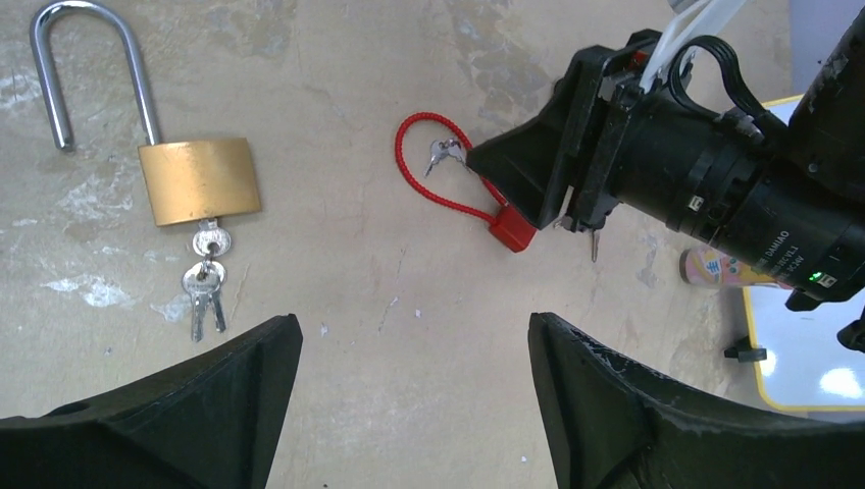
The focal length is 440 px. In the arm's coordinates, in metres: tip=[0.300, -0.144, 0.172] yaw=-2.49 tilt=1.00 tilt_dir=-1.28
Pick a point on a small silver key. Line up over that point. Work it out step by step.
Small silver key: at (211, 239)
Going straight down, the gripper lands at: (307, 302)
Gap right in the image: about -0.059 m
Gap up in the image: about 0.038 m
Image right, in the arm's axes = (cos(yaw), sin(yaw)) = (cos(-2.49), sin(-2.49)) = (-0.795, -0.606)
Image up, in the arm's axes = (-sin(yaw), cos(yaw)) = (0.606, -0.795)
Move = gap right * image right + gap up * image up = -0.059 * (-0.795, -0.606) + 0.038 * (0.606, -0.795) = (0.070, 0.006) m
Goal = tip + move = (0.300, -0.144) + (0.070, 0.006) = (0.370, -0.138) m
Distance to move = sqrt(0.070^2 + 0.006^2) = 0.070 m
Lined up to begin with (within 0.02 m)? 0.070 >= 0.02, so no
